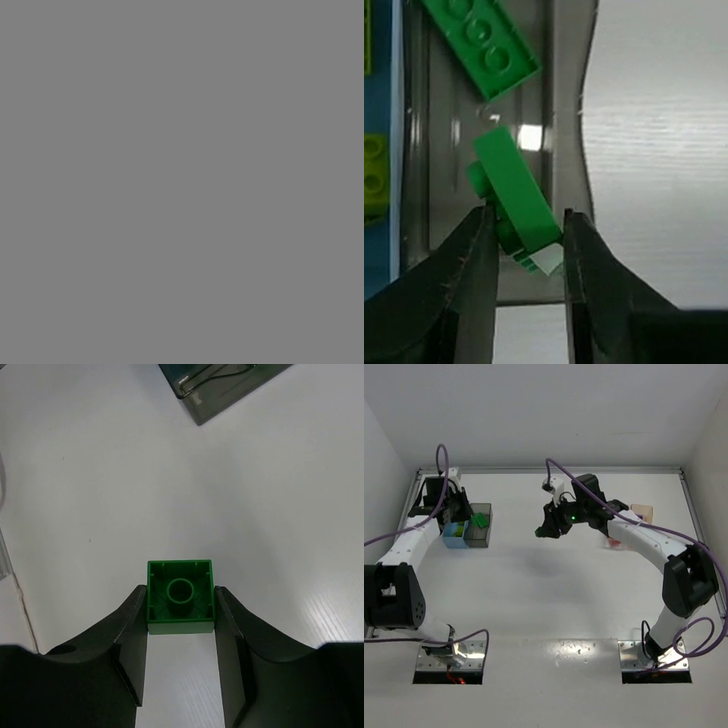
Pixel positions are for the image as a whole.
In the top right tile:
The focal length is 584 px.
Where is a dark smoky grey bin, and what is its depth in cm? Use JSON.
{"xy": [577, 15], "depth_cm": 30.6}
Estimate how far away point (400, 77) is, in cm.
22.2
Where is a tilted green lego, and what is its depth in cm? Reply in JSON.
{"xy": [513, 182], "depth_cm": 14.2}
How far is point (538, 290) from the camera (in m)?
0.301
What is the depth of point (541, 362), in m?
0.306
